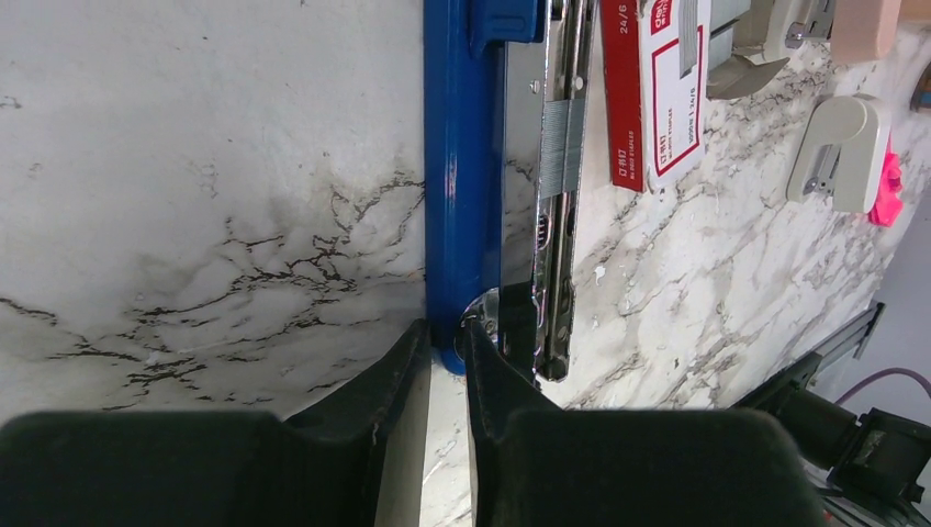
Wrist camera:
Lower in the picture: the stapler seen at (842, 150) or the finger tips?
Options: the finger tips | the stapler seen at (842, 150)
the finger tips
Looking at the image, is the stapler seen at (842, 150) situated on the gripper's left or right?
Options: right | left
right
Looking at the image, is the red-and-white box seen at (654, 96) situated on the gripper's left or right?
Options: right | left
right
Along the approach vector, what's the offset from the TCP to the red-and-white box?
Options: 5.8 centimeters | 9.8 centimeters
5.8 centimeters
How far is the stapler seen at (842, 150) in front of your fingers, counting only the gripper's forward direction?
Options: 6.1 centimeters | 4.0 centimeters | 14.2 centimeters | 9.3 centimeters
14.2 centimeters
